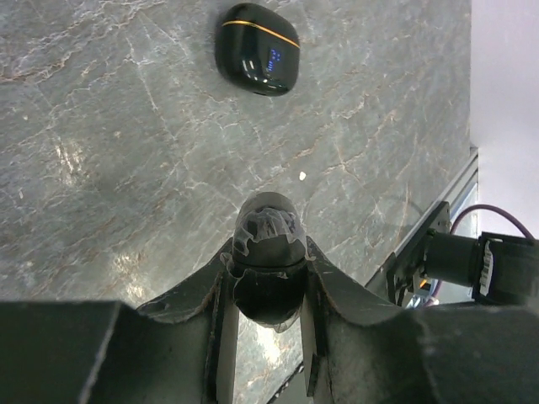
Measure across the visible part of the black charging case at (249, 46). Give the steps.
Actual size ≈ 5.0 cm
Edge pixels: (216, 35), (298, 62)
Size in the image = √((298 − 216)² + (62 − 35)²) = 86 px
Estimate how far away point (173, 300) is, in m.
0.080
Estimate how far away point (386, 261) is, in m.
0.379
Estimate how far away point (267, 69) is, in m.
0.179
